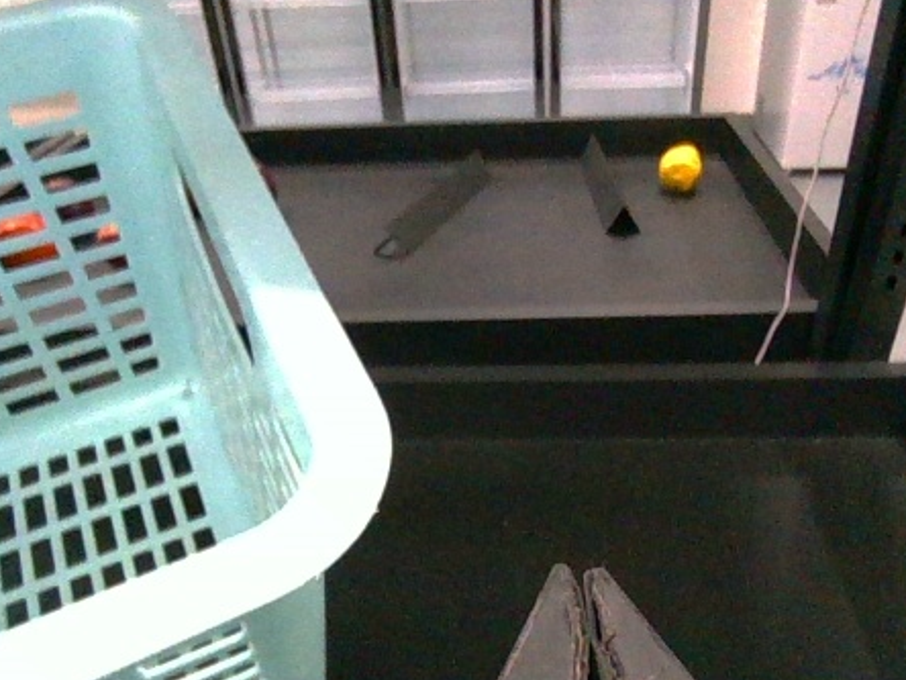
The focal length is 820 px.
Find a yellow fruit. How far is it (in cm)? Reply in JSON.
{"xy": [678, 166], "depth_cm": 126.6}
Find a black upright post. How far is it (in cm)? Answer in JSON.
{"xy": [898, 141], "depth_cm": 64.9}
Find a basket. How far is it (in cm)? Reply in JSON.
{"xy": [166, 429], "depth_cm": 39.6}
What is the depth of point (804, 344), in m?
0.835
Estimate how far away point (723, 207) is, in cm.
123.2
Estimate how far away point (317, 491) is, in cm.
15.6
